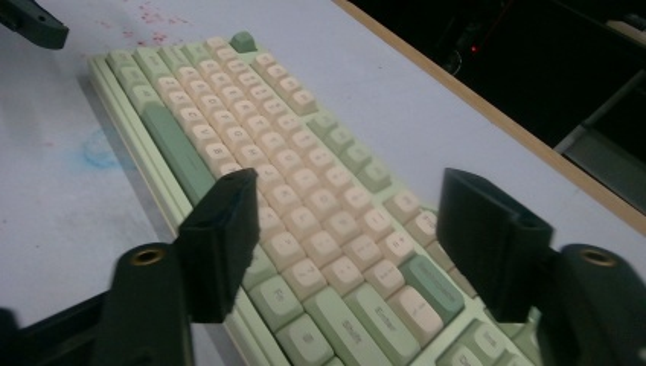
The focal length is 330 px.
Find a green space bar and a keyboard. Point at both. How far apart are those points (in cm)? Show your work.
Green space bar: pixel (194, 177), depth ≈ 18.8 cm
Keyboard: pixel (357, 296), depth ≈ 16.4 cm
Gap in the image plane ≈ 10.8 cm
Depth gap = 18.8 - 16.4 = 2.4 cm
Straight-line distance = sqrt(gap in the image plane^2 + depth gap^2) = sqrt(10.8^2 + 2.4^2) = 11.1 cm
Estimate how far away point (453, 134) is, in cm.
36.5
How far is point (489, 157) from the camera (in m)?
0.35
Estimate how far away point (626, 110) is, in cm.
124.3
